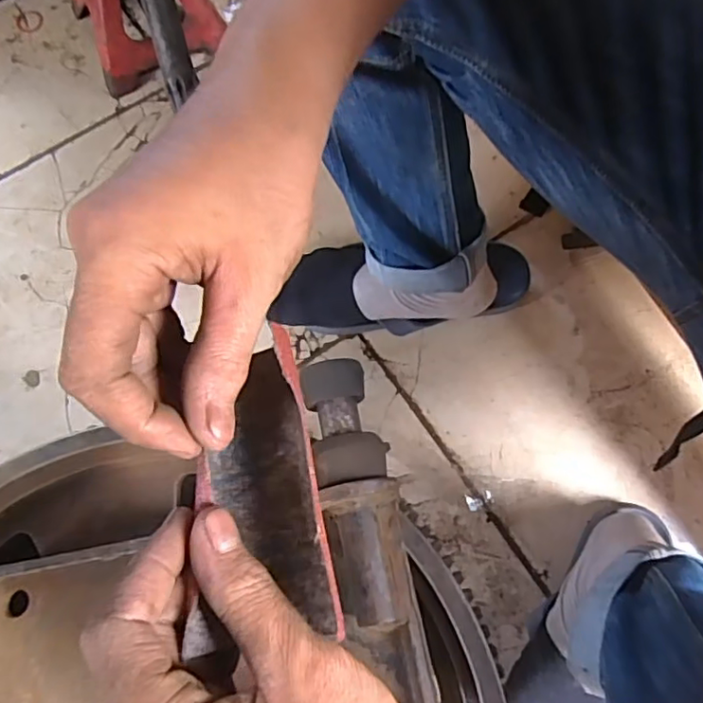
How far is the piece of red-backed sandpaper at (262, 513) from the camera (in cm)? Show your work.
Edge pixels: (275, 324), (320, 634)
Real size: about 10.4 cm
Size in pixels = sqrt((320 - 275)^2 + (634 - 324)^2) = 313 px
Focal length: about 590 px
Distance = focal length * real size / size in pixels = 590 * 10.4 / 313 = 19.6 cm
